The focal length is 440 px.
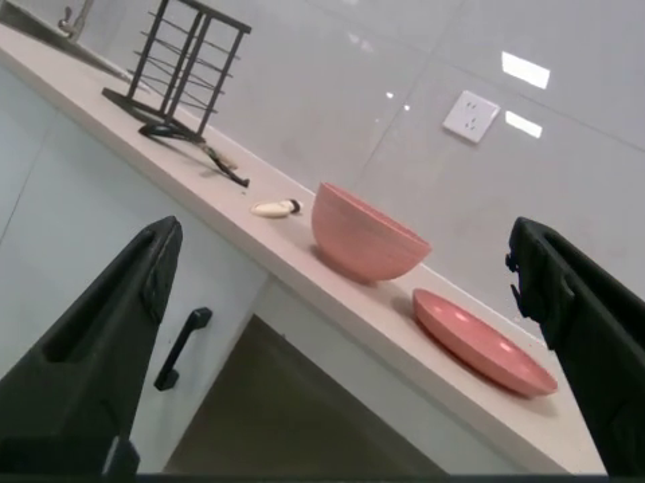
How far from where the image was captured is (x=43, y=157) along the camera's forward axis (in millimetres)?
589

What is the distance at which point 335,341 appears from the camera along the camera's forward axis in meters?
0.37

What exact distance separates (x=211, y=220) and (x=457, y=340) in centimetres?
25.8

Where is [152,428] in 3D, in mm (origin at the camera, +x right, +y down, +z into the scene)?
(-186, 204, 470)

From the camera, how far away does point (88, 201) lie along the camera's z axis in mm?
537

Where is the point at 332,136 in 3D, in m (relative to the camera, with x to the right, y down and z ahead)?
(0.021, -0.256, 1.060)

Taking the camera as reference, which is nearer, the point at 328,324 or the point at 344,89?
the point at 328,324

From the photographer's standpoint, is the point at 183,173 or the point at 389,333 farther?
the point at 183,173

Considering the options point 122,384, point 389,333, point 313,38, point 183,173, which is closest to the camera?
point 122,384

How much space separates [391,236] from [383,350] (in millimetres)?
115

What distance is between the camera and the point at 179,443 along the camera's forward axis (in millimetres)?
461

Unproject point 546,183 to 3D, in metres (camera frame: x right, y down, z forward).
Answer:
(0.427, -0.112, 0.840)

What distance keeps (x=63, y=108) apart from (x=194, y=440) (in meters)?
0.45

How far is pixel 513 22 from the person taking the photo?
0.87 metres

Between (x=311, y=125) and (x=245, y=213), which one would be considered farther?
(x=311, y=125)

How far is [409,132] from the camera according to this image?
0.97 m

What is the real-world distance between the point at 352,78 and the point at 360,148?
6.70 inches

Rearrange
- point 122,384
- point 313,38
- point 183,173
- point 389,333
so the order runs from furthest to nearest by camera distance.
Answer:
point 313,38 → point 183,173 → point 389,333 → point 122,384

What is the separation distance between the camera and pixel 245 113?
3.899ft

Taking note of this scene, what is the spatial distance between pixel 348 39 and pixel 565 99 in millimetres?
500

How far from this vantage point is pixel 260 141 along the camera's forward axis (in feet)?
3.82

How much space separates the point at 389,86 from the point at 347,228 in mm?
660

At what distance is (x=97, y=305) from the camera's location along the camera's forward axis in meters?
0.09
